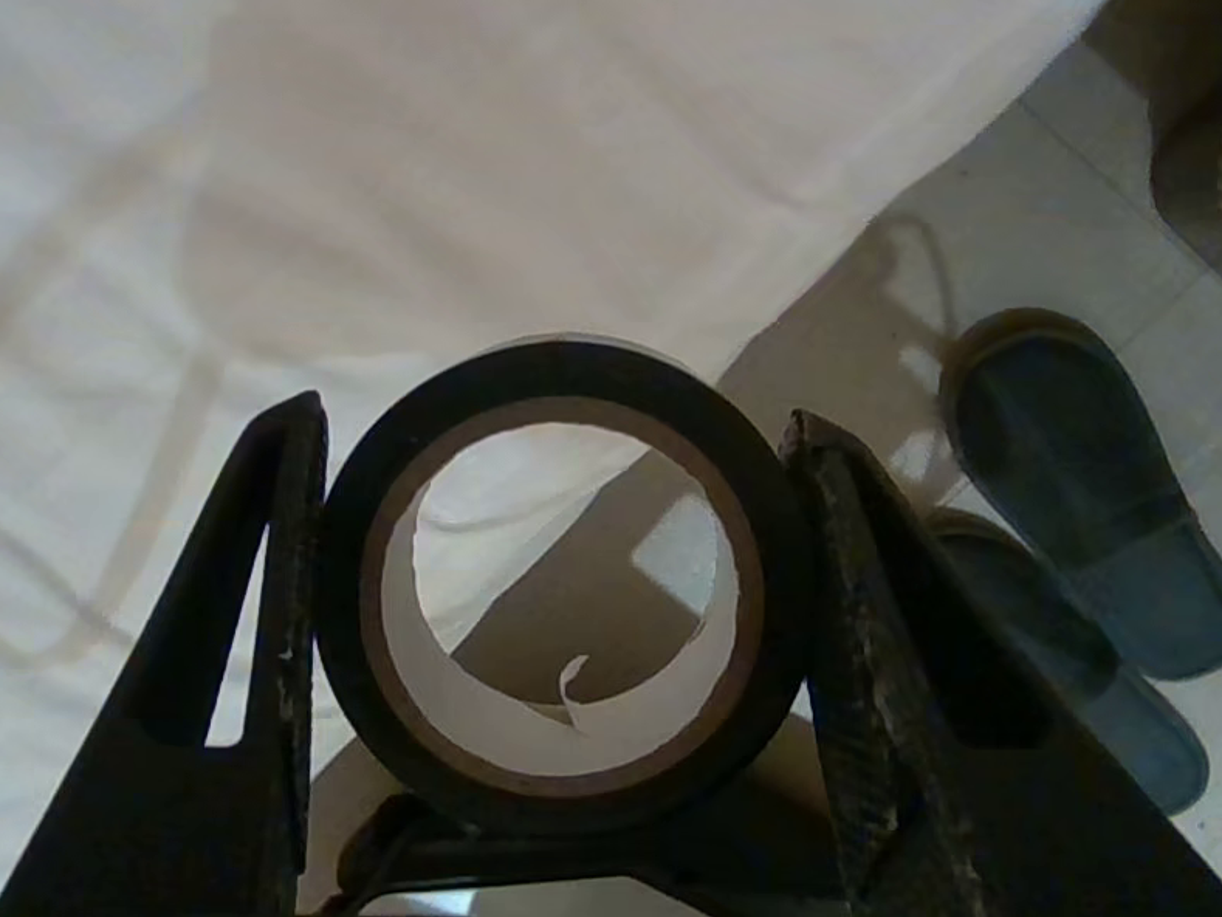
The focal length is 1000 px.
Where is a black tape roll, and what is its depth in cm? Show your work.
Location: (552, 380)
Opposite edges: (565, 340), (565, 832)
Span in pixels = 832 - 340 = 492 px
Actual span: about 4.5 cm
Depth = focal length * actual span / span in pixels = 1000 * 4.5 / 492 = 9.1 cm
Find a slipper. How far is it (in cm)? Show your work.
Location: (1047, 423)
Opposite edges: (983, 323), (1202, 674)
Span in pixels = sqrt((1202 - 983)^2 + (674 - 323)^2) = 414 px
Actual span: about 25.8 cm
Depth = focal length * actual span / span in pixels = 1000 * 25.8 / 414 = 62.3 cm
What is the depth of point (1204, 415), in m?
0.595
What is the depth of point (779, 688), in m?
0.089
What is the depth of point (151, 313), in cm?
17.6
